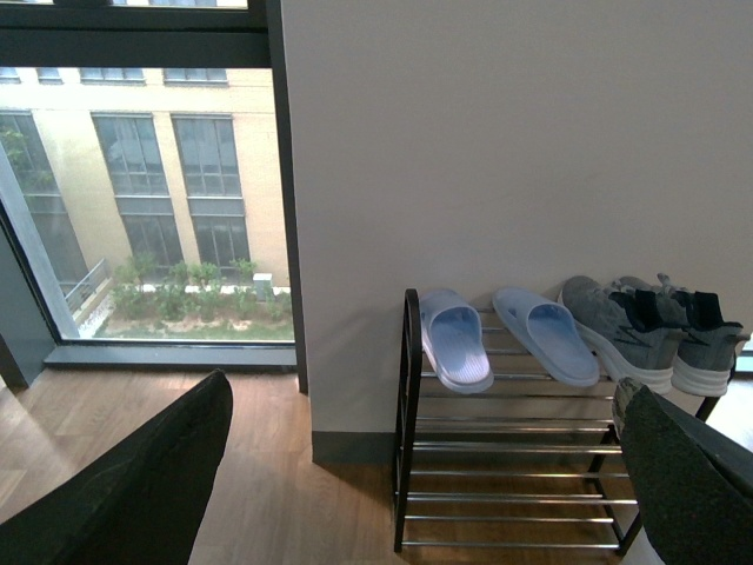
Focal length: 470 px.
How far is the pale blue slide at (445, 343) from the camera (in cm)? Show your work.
Real size ~ 8.8 cm
Edge pixels: (423, 349), (481, 335)
Size in the image = sqrt((481 - 423)**2 + (349 - 335)**2) = 60 px
Distance from the camera = focal length * real size / size in the image = 470 * 8.8 / 60 = 68.9 cm
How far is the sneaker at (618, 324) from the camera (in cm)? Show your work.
Real size ~ 11.4 cm
Edge pixels: (607, 372), (627, 293)
Size in the image = sqrt((627 - 607)**2 + (372 - 293)**2) = 81 px
Distance from the camera = focal length * real size / size in the image = 470 * 11.4 / 81 = 66.1 cm
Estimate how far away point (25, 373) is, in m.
1.422
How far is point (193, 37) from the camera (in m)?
0.806
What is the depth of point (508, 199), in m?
0.678
